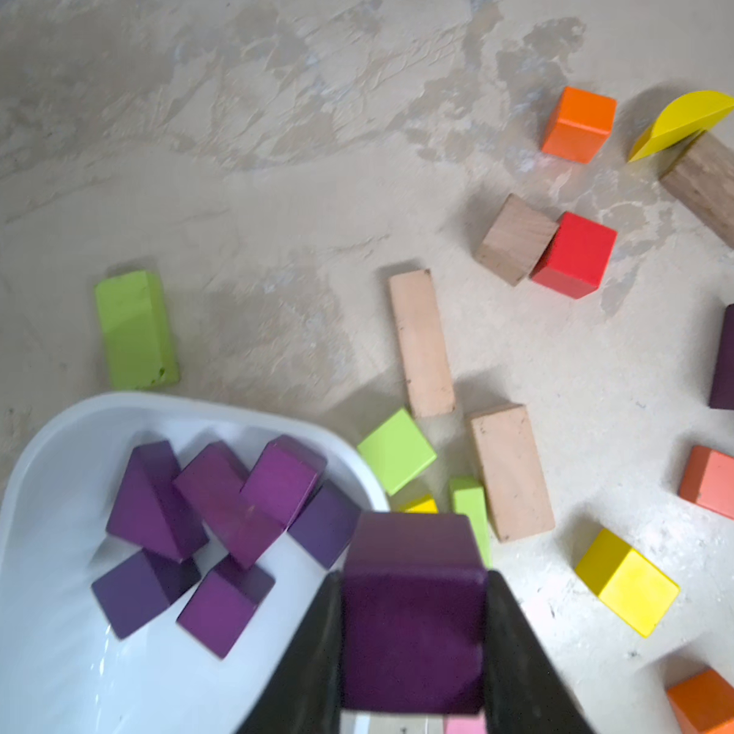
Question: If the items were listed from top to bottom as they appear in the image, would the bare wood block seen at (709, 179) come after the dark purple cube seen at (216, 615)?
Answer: no

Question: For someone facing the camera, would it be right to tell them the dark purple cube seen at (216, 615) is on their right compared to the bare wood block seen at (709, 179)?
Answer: yes

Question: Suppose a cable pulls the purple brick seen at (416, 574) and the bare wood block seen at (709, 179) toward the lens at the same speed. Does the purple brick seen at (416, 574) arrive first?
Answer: yes

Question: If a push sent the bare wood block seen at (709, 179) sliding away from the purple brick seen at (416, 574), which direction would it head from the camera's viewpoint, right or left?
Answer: right

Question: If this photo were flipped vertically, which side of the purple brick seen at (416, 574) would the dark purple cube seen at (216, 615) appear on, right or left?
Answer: left

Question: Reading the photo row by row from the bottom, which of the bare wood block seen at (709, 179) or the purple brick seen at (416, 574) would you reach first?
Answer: the purple brick

